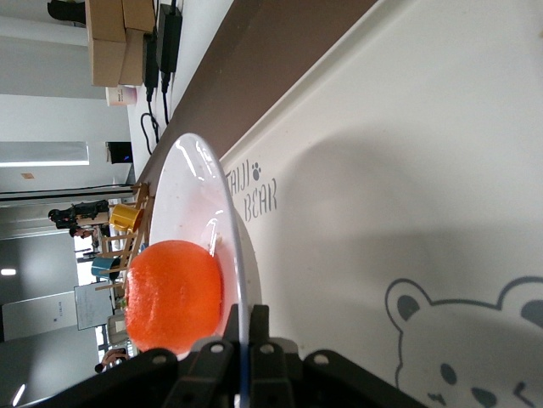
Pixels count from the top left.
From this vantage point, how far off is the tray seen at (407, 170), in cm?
19cm
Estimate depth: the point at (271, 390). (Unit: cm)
9cm
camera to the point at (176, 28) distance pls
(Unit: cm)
59cm
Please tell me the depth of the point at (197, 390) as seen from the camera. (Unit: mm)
90mm
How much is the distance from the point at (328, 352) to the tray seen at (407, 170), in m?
0.12m
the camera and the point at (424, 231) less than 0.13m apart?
no
